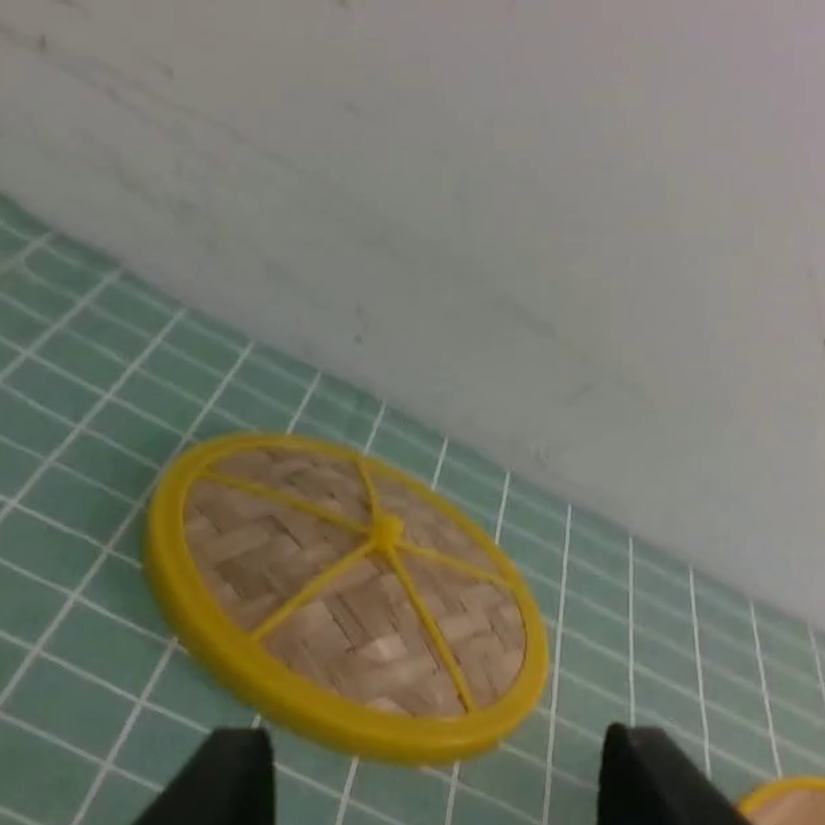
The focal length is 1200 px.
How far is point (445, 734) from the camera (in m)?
0.526
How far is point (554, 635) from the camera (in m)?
0.663
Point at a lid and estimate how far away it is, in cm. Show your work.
Location: (340, 597)
Endpoints: (148, 517), (545, 683)
Size in pixels = √((545 - 148)² + (683 - 517)²) = 430 px
Real size ≈ 20.9 cm
Depth = focal length · real size / size in pixels = 1200 · 20.9 / 430 = 58.3 cm
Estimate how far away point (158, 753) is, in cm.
46.2
